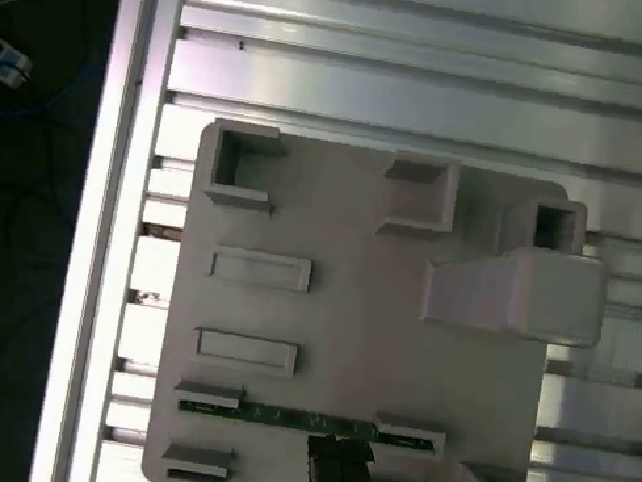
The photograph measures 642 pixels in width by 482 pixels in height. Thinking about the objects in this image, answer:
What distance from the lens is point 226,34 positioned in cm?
31.5

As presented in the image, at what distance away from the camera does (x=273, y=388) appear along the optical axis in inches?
11.39

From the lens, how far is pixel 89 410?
0.953 feet

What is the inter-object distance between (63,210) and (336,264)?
0.990 meters

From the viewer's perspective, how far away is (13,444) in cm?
106.6

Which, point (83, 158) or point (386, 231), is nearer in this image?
point (386, 231)

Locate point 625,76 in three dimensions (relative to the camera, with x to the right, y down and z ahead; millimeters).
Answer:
(185, -100, 323)

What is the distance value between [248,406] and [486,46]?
0.253m

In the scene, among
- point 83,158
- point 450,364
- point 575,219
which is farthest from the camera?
point 83,158

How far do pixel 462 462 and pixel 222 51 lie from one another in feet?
0.904

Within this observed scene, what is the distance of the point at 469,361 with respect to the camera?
297 mm

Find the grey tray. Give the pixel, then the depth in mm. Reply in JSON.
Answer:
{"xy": [347, 319], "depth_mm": 294}

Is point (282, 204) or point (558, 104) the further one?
point (558, 104)

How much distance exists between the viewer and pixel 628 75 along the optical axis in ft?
1.061

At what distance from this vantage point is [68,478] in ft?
0.945

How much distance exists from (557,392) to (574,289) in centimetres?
17.3

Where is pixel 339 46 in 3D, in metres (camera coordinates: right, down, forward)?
(0.011, -0.116, 0.316)

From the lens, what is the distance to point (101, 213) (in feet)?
0.982
